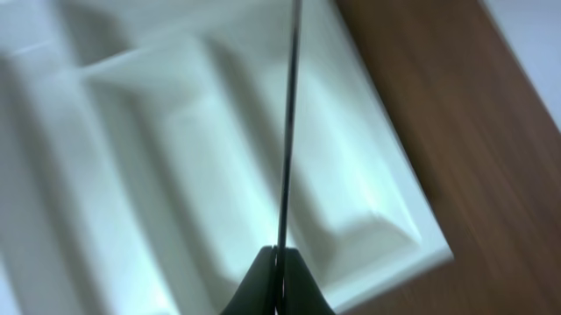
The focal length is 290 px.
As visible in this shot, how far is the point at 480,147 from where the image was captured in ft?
0.995

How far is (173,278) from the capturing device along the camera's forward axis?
24.2 cm

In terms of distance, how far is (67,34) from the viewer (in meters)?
0.242

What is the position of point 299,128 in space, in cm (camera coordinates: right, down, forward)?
(2.1, -2.8, 28.6)

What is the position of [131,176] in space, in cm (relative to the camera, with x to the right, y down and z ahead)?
(-12.9, 1.8, 24.9)

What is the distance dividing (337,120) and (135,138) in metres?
0.196

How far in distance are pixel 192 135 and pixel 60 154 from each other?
0.408 ft

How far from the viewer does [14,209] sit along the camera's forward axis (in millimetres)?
249

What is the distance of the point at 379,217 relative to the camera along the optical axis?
0.908 feet

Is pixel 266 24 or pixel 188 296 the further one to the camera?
pixel 266 24

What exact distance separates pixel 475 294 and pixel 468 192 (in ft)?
0.337

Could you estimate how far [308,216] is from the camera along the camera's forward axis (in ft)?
0.904

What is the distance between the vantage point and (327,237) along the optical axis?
272mm

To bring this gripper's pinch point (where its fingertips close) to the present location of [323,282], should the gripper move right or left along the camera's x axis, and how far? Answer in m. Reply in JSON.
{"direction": "right", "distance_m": 0.038}

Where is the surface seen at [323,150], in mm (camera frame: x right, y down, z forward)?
(45, -6, 286)

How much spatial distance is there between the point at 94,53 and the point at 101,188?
124 mm

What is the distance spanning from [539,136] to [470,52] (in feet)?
0.392

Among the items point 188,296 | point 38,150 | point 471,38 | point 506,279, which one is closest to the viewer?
point 188,296

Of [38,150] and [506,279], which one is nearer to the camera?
[38,150]

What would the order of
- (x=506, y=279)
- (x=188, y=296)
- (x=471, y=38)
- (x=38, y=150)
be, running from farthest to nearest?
(x=471, y=38)
(x=506, y=279)
(x=38, y=150)
(x=188, y=296)

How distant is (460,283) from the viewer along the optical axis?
0.931 ft

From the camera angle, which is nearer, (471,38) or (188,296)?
(188,296)

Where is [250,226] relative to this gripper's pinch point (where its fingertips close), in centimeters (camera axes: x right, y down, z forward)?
(-2.6, 3.2, 17.9)

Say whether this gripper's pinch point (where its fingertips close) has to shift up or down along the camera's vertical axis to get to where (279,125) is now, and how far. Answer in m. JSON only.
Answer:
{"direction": "up", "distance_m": 0.066}

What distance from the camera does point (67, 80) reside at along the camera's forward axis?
275mm

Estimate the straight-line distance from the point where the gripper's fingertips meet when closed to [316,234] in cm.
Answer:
18.5

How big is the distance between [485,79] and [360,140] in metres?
0.178
